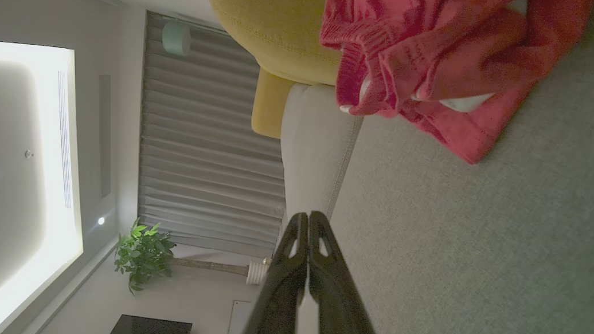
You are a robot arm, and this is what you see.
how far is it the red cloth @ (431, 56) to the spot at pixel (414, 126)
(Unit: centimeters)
13
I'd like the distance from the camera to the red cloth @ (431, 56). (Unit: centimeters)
13
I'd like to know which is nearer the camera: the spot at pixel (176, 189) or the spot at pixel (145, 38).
spot at pixel (145, 38)
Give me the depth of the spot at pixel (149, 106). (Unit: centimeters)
378
